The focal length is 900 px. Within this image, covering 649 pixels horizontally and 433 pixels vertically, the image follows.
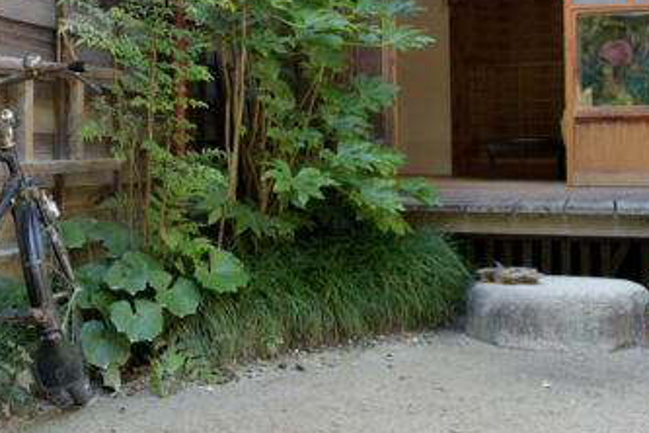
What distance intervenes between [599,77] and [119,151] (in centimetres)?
304

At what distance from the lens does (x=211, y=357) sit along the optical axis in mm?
3526

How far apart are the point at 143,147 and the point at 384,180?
3.75 feet

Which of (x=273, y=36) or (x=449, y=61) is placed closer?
(x=273, y=36)

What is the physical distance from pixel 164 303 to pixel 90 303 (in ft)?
0.90

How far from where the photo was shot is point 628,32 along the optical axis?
532 cm

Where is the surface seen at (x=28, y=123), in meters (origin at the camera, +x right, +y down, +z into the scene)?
(-1.14, -0.35, 3.33)

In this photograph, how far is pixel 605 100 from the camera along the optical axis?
17.6 feet

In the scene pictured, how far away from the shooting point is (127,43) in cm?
337

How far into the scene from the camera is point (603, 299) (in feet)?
13.2

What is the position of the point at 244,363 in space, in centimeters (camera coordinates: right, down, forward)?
(-33, 58, 366)

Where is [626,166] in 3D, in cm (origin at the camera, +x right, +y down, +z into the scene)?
(169, -30, 535)

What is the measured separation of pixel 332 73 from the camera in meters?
4.76

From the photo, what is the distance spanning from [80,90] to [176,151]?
0.51 m

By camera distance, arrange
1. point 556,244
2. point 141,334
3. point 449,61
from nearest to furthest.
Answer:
point 141,334 < point 556,244 < point 449,61

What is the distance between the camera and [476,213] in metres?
4.87

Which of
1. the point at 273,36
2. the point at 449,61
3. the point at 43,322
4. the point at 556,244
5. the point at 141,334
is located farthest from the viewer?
the point at 449,61

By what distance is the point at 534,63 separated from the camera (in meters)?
8.80

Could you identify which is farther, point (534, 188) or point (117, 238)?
point (534, 188)

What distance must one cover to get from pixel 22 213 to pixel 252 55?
1654 millimetres

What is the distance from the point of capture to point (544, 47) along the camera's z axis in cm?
878

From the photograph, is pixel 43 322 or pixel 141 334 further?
pixel 141 334

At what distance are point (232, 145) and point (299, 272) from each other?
2.24ft
